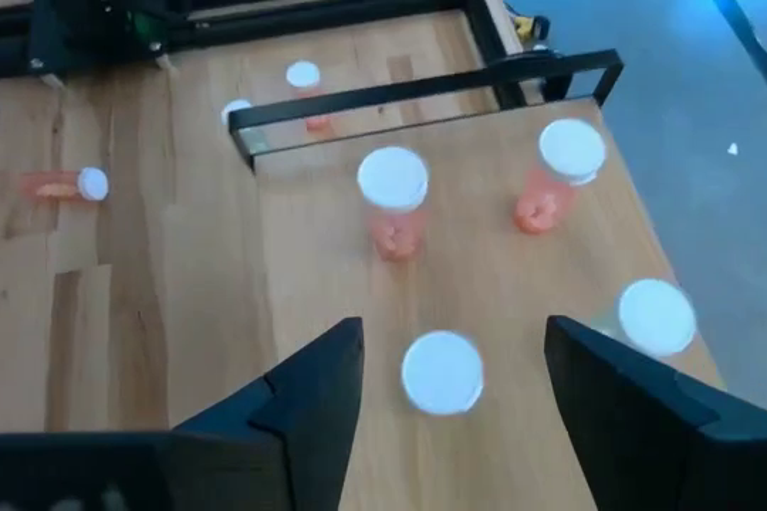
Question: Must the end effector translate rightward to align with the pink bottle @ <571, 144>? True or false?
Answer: true

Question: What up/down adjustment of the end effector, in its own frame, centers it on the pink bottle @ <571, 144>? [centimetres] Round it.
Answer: up: 3

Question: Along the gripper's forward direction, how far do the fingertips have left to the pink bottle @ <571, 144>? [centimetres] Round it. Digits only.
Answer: 9

